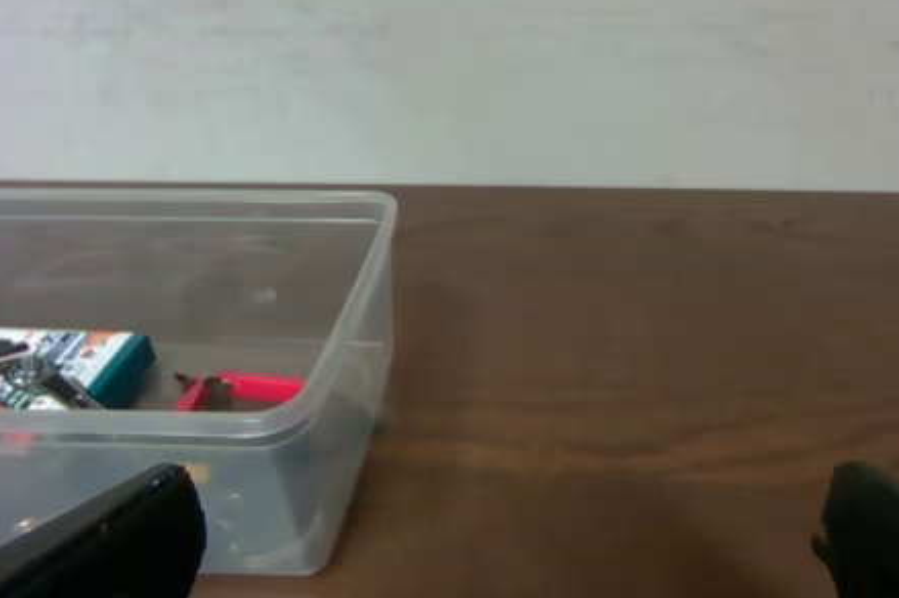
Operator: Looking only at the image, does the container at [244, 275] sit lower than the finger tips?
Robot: no
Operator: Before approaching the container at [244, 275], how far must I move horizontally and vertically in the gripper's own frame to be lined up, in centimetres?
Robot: 15.8 centimetres to the left and 9.8 centimetres down
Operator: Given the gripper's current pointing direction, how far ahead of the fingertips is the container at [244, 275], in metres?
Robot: 0.297 metres
